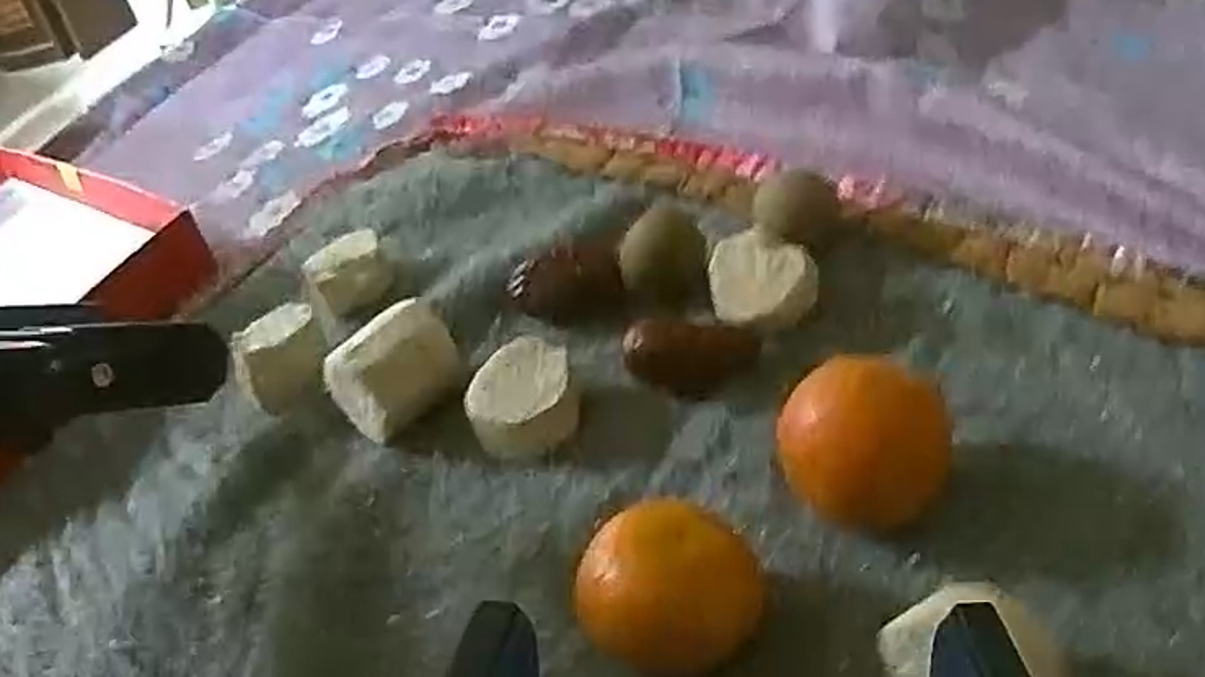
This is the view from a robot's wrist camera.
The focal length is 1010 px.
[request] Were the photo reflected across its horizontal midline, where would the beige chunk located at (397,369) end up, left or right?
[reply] Left.
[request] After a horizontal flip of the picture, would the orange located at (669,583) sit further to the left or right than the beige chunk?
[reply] Left.
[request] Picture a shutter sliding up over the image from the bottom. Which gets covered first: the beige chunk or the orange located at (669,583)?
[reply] The orange.
